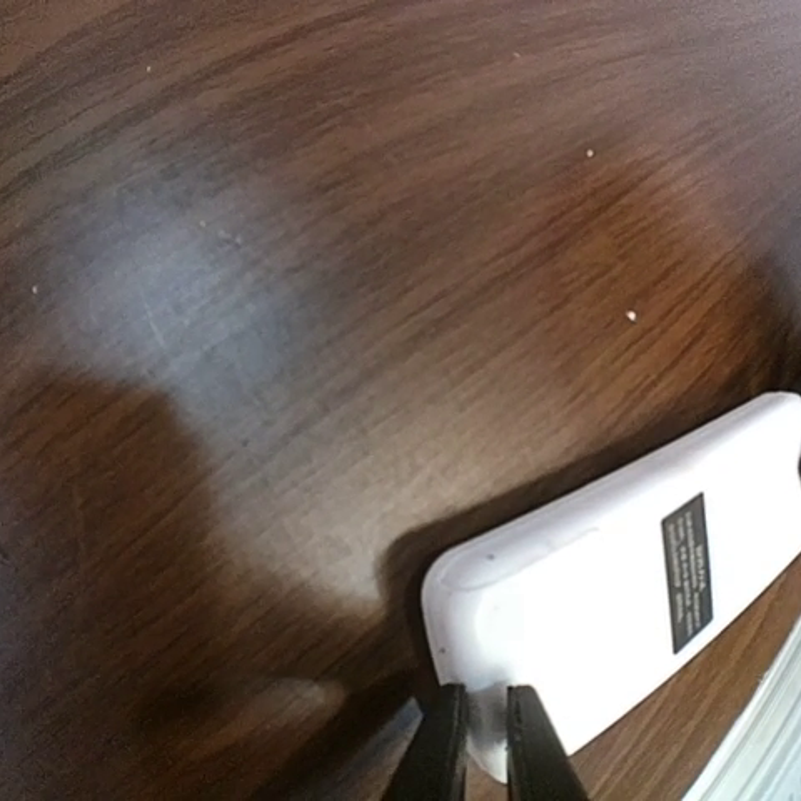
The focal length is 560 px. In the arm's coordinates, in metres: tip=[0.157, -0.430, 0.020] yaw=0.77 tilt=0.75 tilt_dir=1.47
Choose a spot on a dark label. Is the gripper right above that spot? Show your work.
Dark label: at (685, 526)
Where the gripper would land: (487, 708)
Offset right in the image ≈ 0.050 m
Offset up in the image ≈ 0.030 m
Image right, in the arm's axes = (cos(yaw), sin(yaw)) = (cos(0.77), sin(0.77)) = (0.718, 0.696)
Image up, in the arm's axes = (-sin(yaw), cos(yaw)) = (-0.696, 0.718)
Move = offset right × image right + offset up × image up = 0.050 × (0.718, 0.696) + 0.030 × (-0.696, 0.718) = (0.015, 0.056) m
Target = tip + move = (0.157, -0.430) + (0.015, 0.056) = (0.172, -0.374) m
Distance to move = √(0.015² + 0.056²) = 0.058 m
Lined up (within 0.02 m)? 0.058 ≥ 0.02, so no
